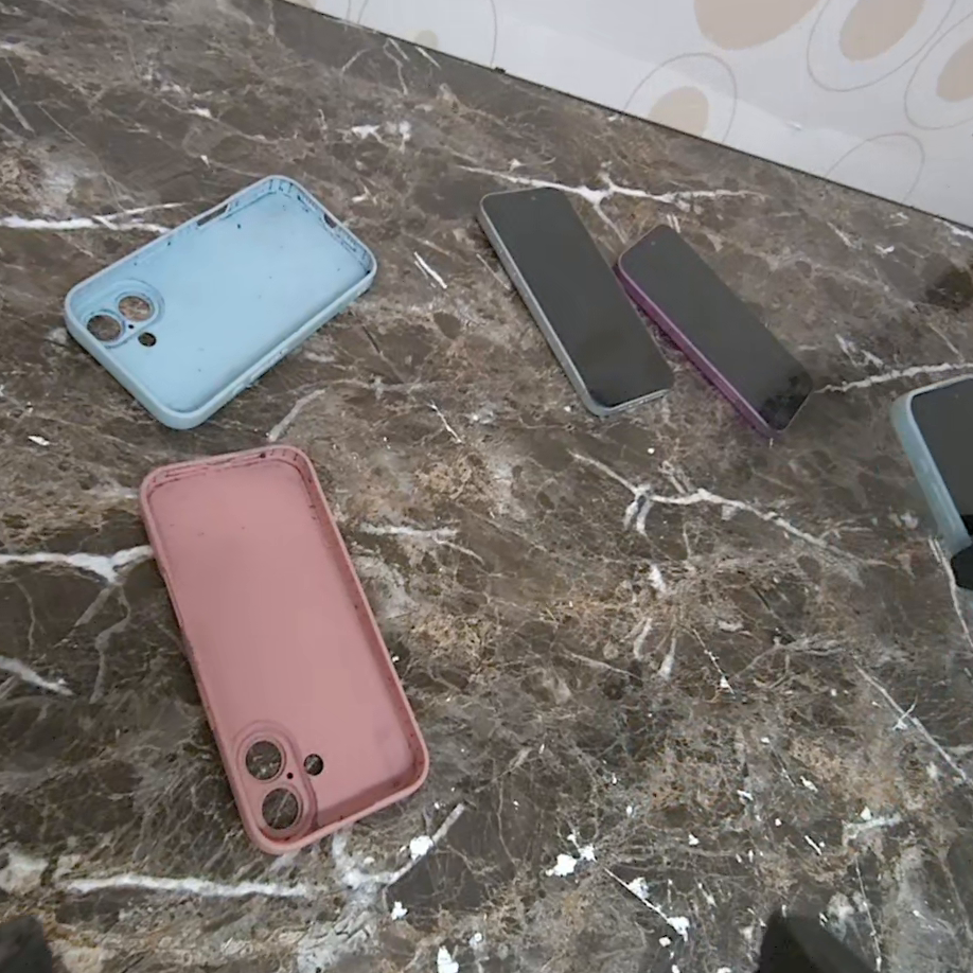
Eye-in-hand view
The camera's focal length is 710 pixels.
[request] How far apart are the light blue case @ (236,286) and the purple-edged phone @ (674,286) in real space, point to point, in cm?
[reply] 28.4
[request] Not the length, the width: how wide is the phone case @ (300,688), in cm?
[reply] 7.5
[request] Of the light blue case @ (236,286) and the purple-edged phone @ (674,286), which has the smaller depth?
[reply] light blue case
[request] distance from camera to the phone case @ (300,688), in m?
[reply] 0.282
